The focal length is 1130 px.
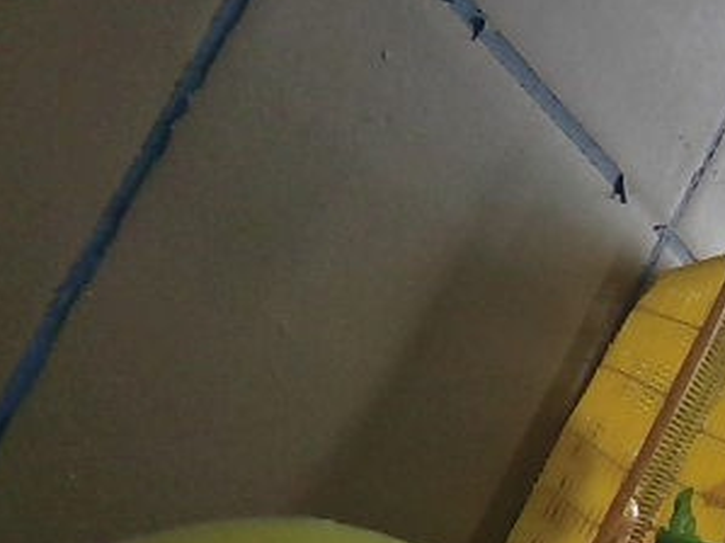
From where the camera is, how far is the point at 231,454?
0.51 m

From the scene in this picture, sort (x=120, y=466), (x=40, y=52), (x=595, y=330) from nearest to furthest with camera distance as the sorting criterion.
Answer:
(x=40, y=52)
(x=120, y=466)
(x=595, y=330)

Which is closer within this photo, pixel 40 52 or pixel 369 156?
pixel 40 52

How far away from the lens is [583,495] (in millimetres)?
689

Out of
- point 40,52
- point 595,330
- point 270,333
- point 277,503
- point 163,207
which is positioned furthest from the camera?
point 595,330

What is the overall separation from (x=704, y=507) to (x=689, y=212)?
27.7 centimetres

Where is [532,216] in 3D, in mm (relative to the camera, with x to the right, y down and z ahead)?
(93, -30, 613)

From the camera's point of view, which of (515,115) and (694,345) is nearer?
(515,115)

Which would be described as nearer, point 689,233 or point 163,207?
point 163,207

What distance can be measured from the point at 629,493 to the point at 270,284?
291 mm

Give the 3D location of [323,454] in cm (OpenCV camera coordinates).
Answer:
(-1.9, 9.0, 55.8)

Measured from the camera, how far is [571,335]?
69.3 centimetres

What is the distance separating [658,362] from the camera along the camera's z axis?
0.69 m

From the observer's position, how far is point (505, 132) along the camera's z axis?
56.8cm

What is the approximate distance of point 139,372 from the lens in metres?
0.46

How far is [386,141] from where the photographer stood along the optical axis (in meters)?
0.51

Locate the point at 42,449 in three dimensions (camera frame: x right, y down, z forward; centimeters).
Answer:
(-11.7, 6.6, 43.6)

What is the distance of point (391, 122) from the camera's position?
50.5 centimetres

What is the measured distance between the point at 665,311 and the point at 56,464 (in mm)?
400

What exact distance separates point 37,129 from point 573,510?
43.0 cm

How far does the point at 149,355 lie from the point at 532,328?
0.27 metres

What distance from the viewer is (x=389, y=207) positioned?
0.53 meters

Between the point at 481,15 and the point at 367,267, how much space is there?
128 mm
